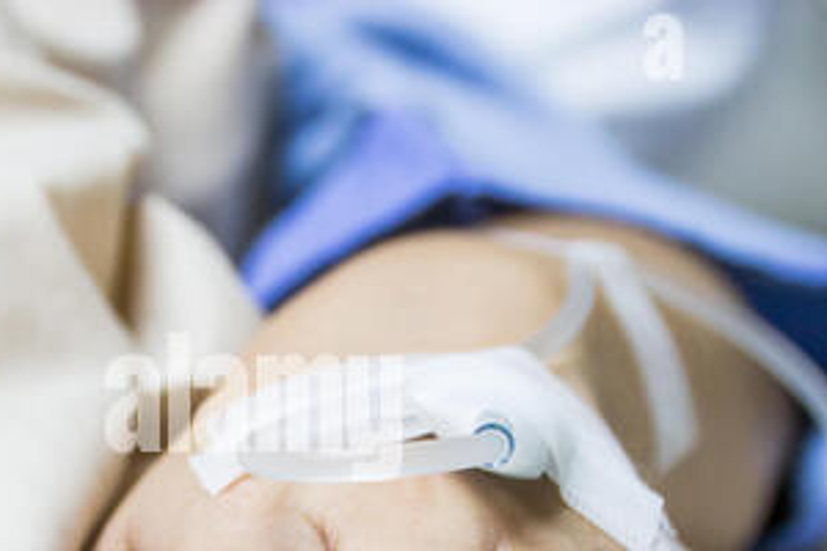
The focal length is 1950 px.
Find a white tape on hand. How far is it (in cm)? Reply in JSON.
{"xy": [456, 420], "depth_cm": 30.4}
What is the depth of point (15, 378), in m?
0.339
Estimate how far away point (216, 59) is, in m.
0.441
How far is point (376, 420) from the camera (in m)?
0.310
